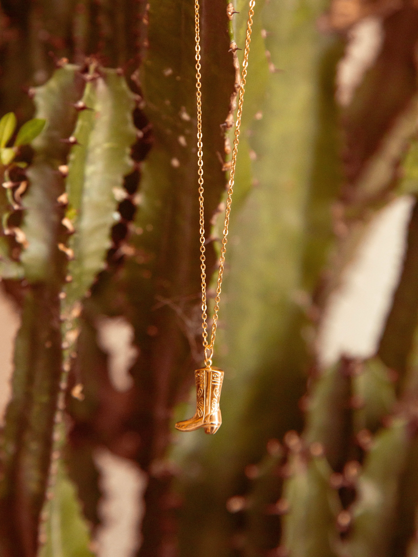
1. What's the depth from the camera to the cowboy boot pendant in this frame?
About 0.149 meters.
